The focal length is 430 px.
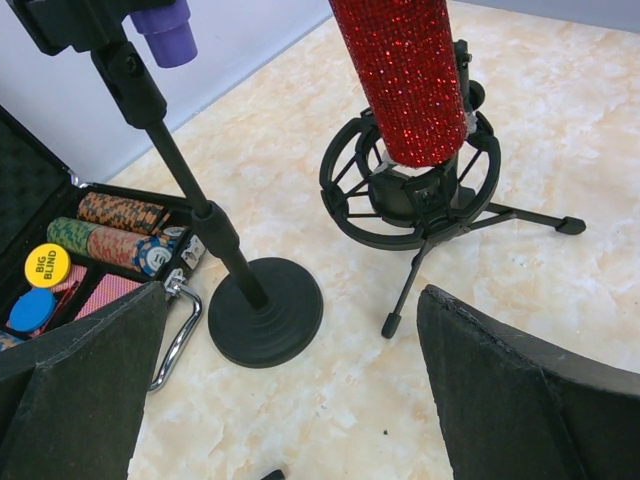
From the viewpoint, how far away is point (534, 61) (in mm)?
549

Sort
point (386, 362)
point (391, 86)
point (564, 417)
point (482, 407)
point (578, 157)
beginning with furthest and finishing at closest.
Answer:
point (578, 157) → point (386, 362) → point (391, 86) → point (482, 407) → point (564, 417)

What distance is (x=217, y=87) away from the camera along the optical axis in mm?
679

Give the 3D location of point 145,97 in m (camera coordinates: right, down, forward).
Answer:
(-0.089, -0.072, 0.212)

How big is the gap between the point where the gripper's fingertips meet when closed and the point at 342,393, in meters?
0.228

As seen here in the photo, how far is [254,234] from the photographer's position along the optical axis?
0.469 m

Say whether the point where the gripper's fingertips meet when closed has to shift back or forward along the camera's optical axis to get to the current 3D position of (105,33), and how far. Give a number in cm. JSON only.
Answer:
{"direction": "forward", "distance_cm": 2.8}

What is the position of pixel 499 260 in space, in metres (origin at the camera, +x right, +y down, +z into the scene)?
(0.158, 0.018, 0.394)

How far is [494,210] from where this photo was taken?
40.0 cm

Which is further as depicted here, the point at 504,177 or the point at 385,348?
the point at 504,177

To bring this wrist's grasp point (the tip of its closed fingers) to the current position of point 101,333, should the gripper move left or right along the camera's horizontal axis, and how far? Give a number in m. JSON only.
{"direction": "left", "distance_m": 0.039}

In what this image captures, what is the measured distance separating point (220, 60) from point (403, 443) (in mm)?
593

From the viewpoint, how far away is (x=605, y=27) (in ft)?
1.851

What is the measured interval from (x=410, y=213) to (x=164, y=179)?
0.416m

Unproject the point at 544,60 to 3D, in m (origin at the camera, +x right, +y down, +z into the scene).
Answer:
(0.272, -0.219, 0.544)

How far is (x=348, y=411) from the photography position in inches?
13.39

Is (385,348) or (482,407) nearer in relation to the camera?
(482,407)

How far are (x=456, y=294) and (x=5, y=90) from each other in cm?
54.4

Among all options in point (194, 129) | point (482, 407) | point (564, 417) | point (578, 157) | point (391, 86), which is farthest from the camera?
point (194, 129)

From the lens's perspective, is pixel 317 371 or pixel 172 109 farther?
pixel 172 109

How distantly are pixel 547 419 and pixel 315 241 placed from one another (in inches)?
14.76

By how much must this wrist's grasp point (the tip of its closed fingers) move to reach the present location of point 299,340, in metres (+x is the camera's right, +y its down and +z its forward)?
(-0.007, 0.068, 0.225)

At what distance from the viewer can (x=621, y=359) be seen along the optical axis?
1.076ft

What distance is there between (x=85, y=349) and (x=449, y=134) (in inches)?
6.64

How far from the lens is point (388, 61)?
6.69 inches

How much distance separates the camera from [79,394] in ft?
0.283

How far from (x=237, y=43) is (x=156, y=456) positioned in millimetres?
589
